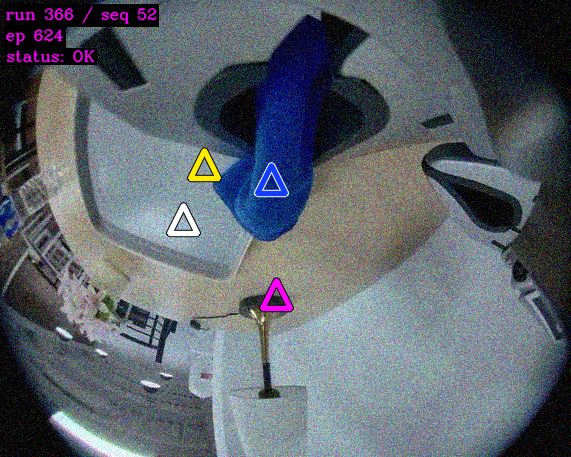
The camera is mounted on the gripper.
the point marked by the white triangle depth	14 centimetres
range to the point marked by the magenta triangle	30 centimetres
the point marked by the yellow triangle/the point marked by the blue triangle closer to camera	The point marked by the blue triangle
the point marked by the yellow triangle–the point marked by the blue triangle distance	9 centimetres
